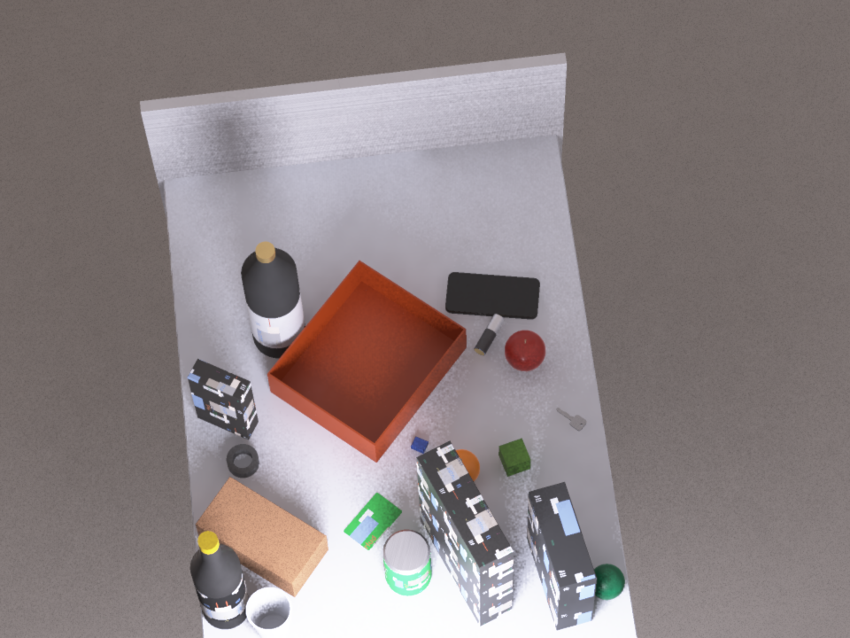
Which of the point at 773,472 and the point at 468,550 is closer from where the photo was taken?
the point at 468,550

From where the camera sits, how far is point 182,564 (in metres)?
4.972

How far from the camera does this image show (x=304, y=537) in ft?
13.565

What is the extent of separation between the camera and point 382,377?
169.92 inches

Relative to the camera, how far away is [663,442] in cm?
505.5

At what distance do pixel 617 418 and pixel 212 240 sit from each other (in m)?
1.026

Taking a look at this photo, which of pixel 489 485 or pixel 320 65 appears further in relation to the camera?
pixel 320 65

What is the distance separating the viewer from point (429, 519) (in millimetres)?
4114

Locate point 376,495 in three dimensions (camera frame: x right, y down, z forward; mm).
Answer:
(-77, 283, 4232)

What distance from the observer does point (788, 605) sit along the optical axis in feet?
16.116

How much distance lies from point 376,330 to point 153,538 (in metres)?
0.871

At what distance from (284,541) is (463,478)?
35.1cm

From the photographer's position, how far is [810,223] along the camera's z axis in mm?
5246

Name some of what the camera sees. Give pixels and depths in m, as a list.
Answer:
- box (264, 536): 4.137 m
- can (407, 563): 4.067 m

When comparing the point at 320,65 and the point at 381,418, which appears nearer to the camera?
the point at 381,418

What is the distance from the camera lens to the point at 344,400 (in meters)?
4.300

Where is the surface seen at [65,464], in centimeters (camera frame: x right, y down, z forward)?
(-68.9, 27.9, 506.2)

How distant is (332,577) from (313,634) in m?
0.098
